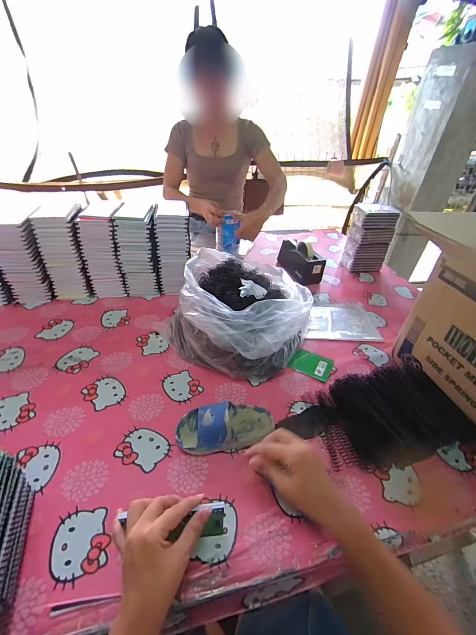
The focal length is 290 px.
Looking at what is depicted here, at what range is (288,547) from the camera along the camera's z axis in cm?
40.0

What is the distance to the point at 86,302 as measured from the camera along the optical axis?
2.771ft

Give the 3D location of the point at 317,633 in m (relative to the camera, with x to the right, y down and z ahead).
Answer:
(0.126, 0.502, 0.454)

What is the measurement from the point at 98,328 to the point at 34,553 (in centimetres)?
47.3

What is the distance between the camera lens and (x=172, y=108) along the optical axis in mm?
1614

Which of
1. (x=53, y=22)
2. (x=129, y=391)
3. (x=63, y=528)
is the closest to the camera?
(x=63, y=528)

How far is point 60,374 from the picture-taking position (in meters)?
0.62

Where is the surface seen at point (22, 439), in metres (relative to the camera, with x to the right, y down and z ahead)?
(-0.379, 0.215, 0.503)

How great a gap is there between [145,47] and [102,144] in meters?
0.51

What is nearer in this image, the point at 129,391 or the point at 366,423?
the point at 366,423

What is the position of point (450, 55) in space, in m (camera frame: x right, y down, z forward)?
(1.157, -1.425, 1.554)

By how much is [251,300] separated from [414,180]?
6.019ft

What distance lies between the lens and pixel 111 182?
1659 mm

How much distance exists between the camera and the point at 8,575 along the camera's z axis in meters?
0.34

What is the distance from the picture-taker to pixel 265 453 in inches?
14.68

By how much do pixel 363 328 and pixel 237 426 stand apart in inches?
19.50

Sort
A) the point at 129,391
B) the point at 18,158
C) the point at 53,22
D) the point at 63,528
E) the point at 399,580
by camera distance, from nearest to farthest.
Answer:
the point at 399,580
the point at 63,528
the point at 129,391
the point at 53,22
the point at 18,158

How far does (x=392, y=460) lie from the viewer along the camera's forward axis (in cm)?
49.8

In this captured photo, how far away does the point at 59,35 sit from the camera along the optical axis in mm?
1321

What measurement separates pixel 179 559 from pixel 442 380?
0.56 m

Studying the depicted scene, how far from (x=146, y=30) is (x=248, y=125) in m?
0.83

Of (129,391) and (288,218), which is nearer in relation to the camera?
(129,391)

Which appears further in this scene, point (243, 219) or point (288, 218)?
point (288, 218)
